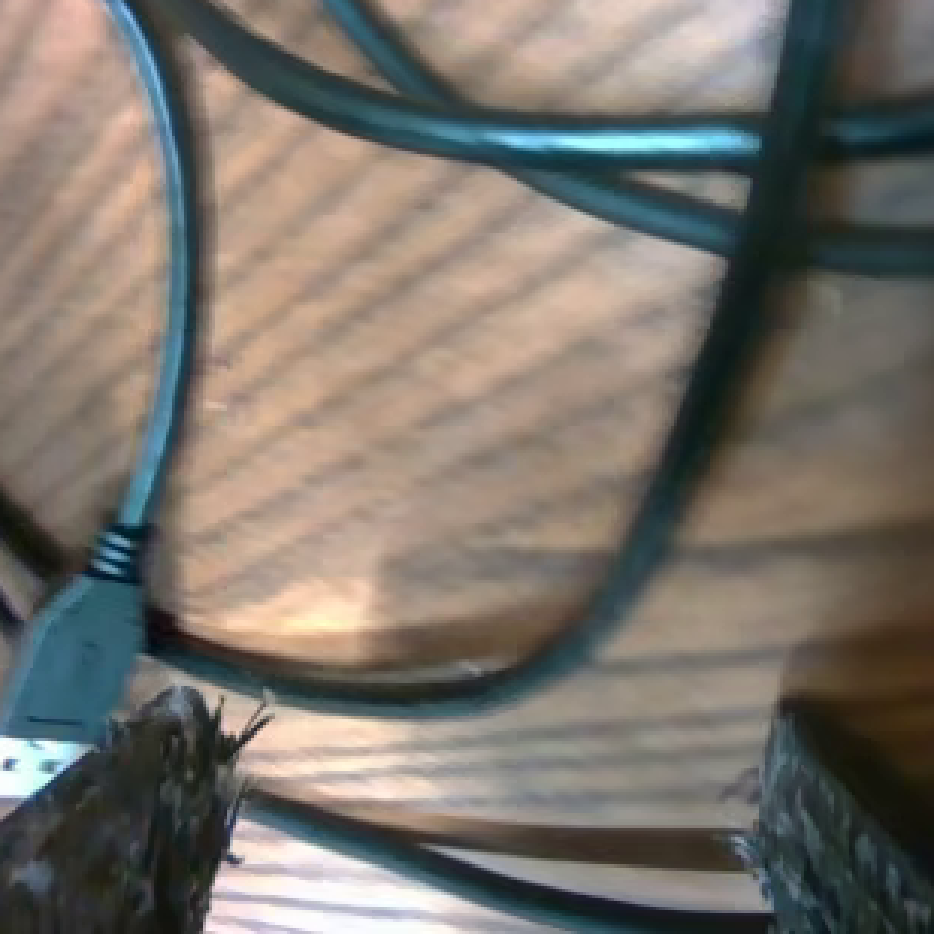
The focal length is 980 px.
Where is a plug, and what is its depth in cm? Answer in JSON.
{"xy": [77, 651], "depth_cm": 14.2}
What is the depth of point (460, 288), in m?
0.105
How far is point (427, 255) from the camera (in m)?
0.106
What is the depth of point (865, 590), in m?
0.089
